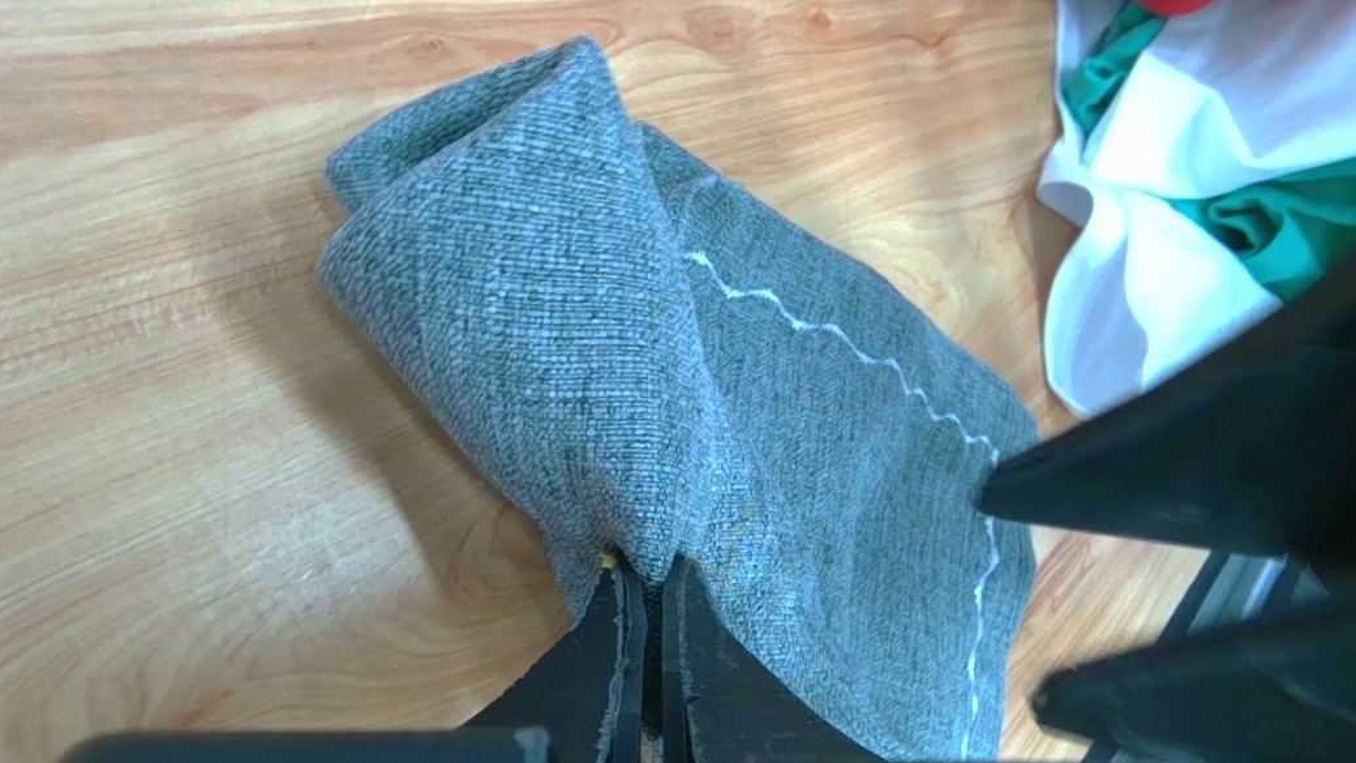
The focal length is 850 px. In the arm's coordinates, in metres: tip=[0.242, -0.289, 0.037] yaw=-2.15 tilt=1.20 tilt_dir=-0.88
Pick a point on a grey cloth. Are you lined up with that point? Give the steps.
Grey cloth: pixel (691, 382)
Going straight down, the gripper lands at: (565, 596)
Error right in the image ≈ -0.001 m
Error up in the image ≈ 0.036 m
Image right, in the arm's axes = (cos(yaw), sin(yaw)) = (cos(-2.15), sin(-2.15)) = (-0.547, -0.837)
Image up, in the arm's axes = (-sin(yaw), cos(yaw)) = (0.837, -0.547)
Move = error right × image right + error up × image up = -0.001 × (-0.547, -0.837) + 0.036 × (0.837, -0.547) = (0.031, -0.019) m
Goal = tip + move = (0.242, -0.289) + (0.031, -0.019) = (0.273, -0.308) m
Distance to move = √(0.031² + (-0.019)²) = 0.036 m
Lined up (within 0.02 m)? 0.036 ≥ 0.02, so no
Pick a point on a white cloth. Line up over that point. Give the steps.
White cloth: pixel (1277, 86)
Going straight down, the gripper lands at: (565, 596)
Error right in the image ≈ 0.263 m
Error up in the image ≈ 0.203 m
Image right, in the arm's axes = (cos(yaw), sin(yaw)) = (cos(-2.15), sin(-2.15)) = (-0.547, -0.837)
Image up, in the arm's axes = (-sin(yaw), cos(yaw)) = (0.837, -0.547)
Move = error right × image right + error up × image up = 0.263 × (-0.547, -0.837) + 0.203 × (0.837, -0.547) = (0.026, -0.331) m
Goal = tip + move = (0.242, -0.289) + (0.026, -0.331) = (0.268, -0.620) m
Distance to move = √(0.026² + (-0.331)²) = 0.332 m
Lined up to begin with (within 0.02 m)? 0.332 ≥ 0.02, so no
